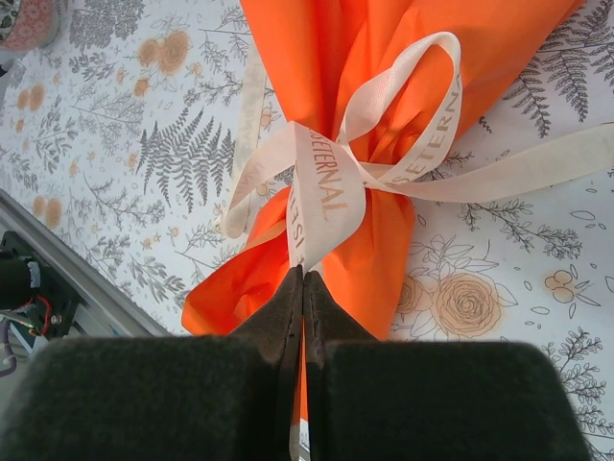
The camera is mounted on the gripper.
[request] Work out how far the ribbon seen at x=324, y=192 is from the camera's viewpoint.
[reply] about 153 mm
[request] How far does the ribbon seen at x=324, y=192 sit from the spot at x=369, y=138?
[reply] about 75 mm
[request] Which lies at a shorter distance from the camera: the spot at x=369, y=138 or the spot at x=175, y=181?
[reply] the spot at x=369, y=138
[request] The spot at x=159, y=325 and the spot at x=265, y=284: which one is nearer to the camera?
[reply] the spot at x=265, y=284
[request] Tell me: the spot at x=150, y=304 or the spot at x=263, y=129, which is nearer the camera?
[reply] the spot at x=263, y=129
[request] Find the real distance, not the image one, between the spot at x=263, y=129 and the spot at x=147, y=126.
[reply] about 157 mm
